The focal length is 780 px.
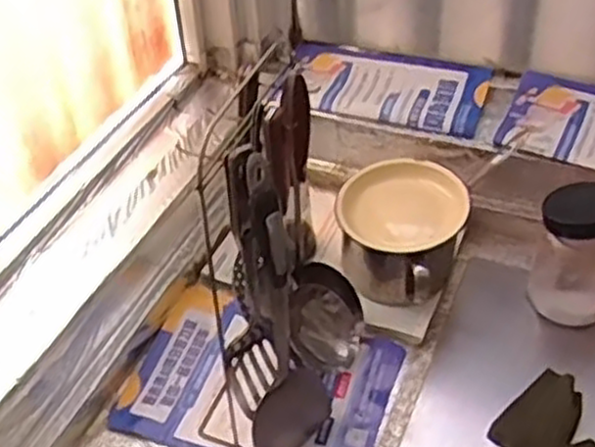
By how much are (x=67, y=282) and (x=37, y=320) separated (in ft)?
0.188

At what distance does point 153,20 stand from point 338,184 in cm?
33.0

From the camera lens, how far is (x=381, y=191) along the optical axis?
3.074 ft

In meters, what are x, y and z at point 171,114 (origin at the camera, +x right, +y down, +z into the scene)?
(-0.167, -0.145, 1.028)

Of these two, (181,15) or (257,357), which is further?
(181,15)

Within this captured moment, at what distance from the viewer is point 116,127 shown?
96.9 centimetres

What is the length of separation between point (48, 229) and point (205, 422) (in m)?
0.270

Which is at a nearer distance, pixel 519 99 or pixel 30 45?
pixel 30 45

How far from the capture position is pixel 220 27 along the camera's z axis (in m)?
1.062

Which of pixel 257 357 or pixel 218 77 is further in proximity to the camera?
pixel 218 77

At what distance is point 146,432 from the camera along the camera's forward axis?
81.5 cm

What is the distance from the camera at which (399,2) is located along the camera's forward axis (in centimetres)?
106.3

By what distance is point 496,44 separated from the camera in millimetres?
1034

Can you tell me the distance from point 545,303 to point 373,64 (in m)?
0.384

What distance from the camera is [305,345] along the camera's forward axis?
0.755m

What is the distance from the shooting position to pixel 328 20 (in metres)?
1.124

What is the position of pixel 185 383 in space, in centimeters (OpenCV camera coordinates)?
(-12.5, 17.8, 86.7)

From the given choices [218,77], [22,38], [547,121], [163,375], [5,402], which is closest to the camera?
[5,402]

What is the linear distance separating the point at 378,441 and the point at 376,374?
0.270ft

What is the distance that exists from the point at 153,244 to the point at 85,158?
0.145 m

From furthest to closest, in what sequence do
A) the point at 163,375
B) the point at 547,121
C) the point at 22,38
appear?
the point at 547,121 > the point at 163,375 > the point at 22,38

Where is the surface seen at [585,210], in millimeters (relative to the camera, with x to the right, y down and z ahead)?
(303, -14, 822)

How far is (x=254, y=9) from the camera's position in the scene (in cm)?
105.5
